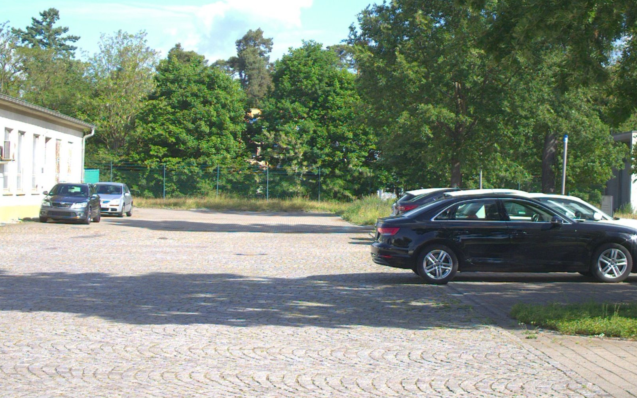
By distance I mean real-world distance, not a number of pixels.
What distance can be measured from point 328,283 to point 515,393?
11572mm

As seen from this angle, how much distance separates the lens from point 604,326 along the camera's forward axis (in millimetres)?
14116

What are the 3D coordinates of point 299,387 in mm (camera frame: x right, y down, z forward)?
(-143, 1415, 10248)

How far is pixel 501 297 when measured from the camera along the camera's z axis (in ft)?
62.3

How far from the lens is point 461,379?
430 inches

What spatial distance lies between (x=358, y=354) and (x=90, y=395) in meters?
3.42

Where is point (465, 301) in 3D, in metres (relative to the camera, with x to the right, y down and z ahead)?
(2.00, 1.39, 18.45)

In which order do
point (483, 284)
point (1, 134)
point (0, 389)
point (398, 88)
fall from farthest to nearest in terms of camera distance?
point (1, 134)
point (398, 88)
point (483, 284)
point (0, 389)

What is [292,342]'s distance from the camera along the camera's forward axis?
1317 centimetres

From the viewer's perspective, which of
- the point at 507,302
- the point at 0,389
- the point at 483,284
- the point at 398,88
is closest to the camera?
the point at 0,389

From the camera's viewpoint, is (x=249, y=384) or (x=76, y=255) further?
(x=76, y=255)

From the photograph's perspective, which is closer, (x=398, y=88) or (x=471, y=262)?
(x=471, y=262)

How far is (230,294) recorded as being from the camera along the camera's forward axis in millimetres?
19498

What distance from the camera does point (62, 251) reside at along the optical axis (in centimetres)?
3064

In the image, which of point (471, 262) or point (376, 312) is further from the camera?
point (471, 262)

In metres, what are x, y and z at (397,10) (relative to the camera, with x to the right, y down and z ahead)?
(2.56, -6.09, 44.20)

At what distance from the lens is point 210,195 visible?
248 feet

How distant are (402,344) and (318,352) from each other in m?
1.10

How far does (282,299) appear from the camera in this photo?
1871 centimetres

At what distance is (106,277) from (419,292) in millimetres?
6412

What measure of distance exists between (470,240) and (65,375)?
11979 millimetres

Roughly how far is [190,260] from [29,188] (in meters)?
22.6

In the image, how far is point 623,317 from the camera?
590 inches
